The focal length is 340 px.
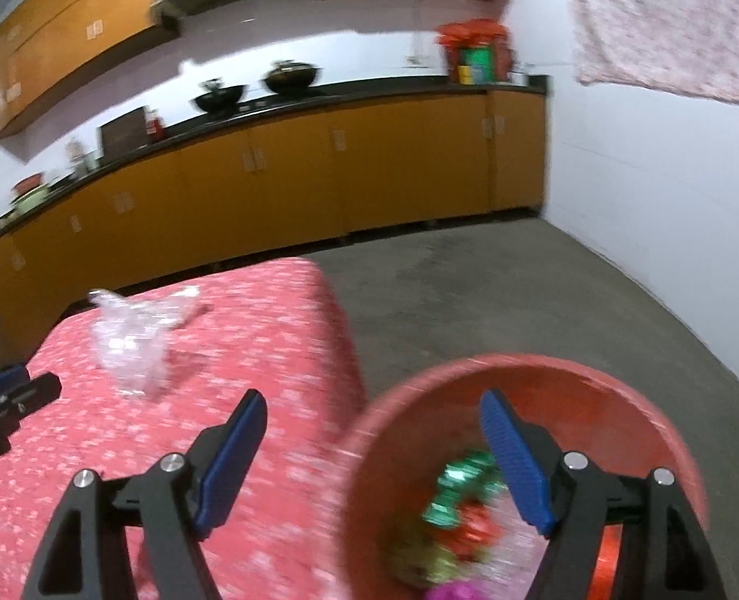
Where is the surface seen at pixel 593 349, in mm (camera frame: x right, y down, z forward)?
(706, 153, 890)

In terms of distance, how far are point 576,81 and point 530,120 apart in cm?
36.7

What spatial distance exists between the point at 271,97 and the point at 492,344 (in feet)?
5.386

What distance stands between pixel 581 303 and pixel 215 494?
4.323ft

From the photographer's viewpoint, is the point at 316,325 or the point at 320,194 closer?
the point at 316,325

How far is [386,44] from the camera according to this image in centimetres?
162.5

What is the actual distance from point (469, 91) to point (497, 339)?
1.198 metres

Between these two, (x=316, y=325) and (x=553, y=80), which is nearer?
(x=316, y=325)

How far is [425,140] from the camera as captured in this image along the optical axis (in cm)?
147.8

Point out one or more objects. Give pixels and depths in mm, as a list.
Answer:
- red basket (487, 373): 266 mm

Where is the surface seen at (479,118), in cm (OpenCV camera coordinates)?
(53.9, -89.9, 143.9)

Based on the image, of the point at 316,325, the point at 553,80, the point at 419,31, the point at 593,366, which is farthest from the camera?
the point at 419,31

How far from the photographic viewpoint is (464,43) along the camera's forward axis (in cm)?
149.4

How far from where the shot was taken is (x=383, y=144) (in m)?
1.469

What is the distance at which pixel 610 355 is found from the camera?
85.3 centimetres

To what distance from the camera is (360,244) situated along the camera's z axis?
5.660ft

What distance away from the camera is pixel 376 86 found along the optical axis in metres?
1.755

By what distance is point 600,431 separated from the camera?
232 millimetres
